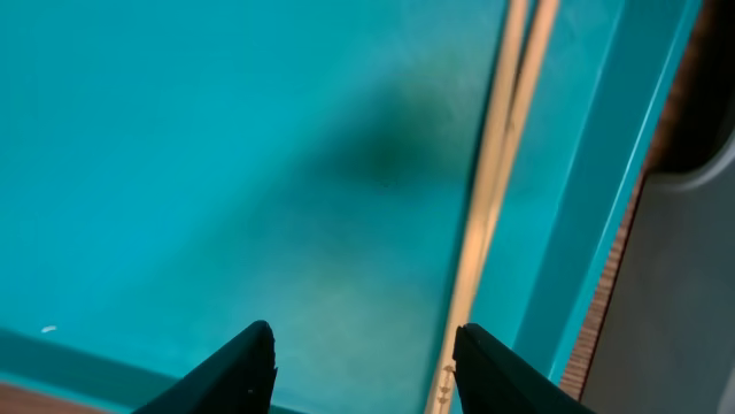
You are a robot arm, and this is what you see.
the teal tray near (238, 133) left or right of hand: left
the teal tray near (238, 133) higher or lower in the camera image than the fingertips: higher
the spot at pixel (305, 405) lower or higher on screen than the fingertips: lower
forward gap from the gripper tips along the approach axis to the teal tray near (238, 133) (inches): 3
